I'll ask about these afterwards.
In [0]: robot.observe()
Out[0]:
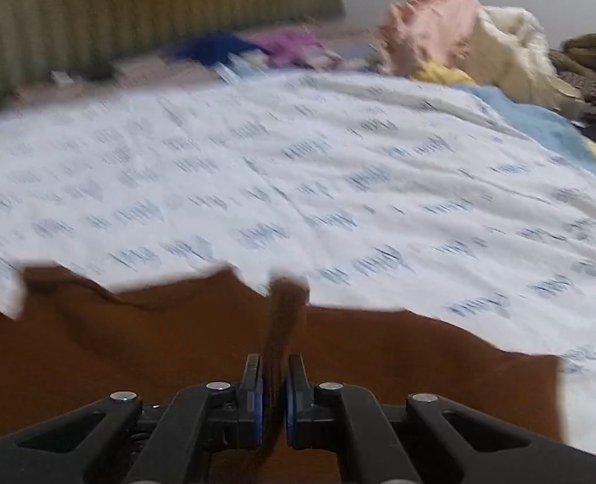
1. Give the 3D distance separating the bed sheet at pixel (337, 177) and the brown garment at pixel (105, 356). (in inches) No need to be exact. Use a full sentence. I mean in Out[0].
Measured in 3D, the distance from the bed sheet at pixel (337, 177) to the brown garment at pixel (105, 356) is 11 inches.
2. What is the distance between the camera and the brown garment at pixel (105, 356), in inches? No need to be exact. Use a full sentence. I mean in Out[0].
Measured from the camera, the brown garment at pixel (105, 356) is 9 inches away.
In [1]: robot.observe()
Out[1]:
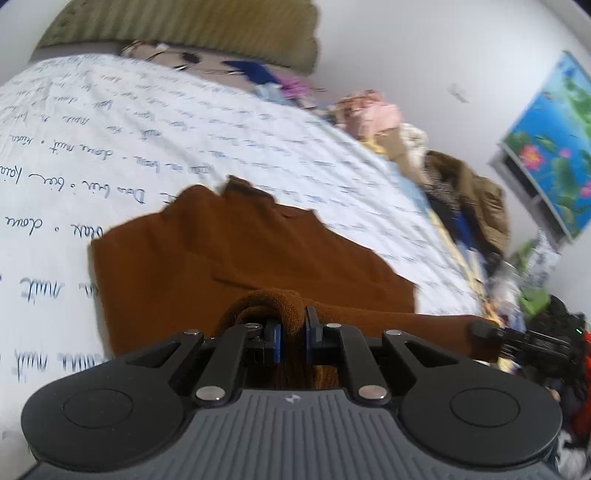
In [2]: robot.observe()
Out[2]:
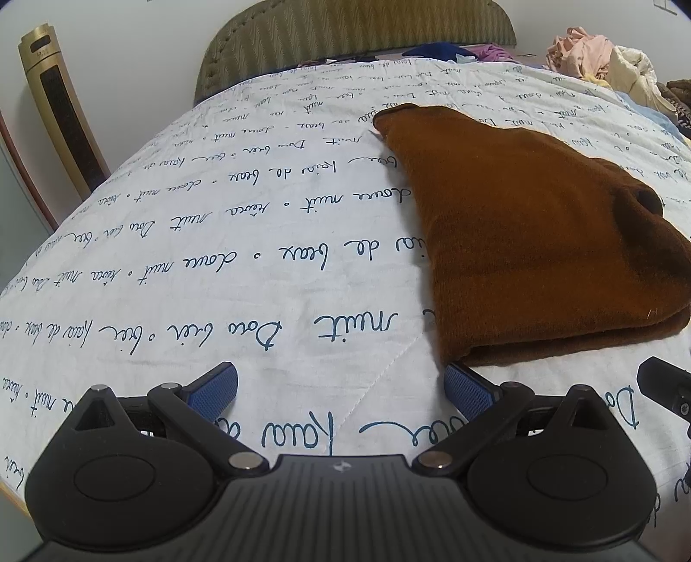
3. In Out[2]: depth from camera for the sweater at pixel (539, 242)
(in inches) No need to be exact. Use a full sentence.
The distance from the camera to the sweater at pixel (539, 242) comes out to 7 inches.
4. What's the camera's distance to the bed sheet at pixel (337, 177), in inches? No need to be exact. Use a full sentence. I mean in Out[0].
The photo places the bed sheet at pixel (337, 177) at a depth of 17 inches.
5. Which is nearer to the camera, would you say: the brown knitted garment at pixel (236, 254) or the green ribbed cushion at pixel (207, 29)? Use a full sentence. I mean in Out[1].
Comparing the brown knitted garment at pixel (236, 254) and the green ribbed cushion at pixel (207, 29), the smaller distance from the camera belongs to the brown knitted garment.
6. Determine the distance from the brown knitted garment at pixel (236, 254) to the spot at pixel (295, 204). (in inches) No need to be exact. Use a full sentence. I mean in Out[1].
Taking depth into account, the brown knitted garment at pixel (236, 254) and the spot at pixel (295, 204) are 7 inches apart.
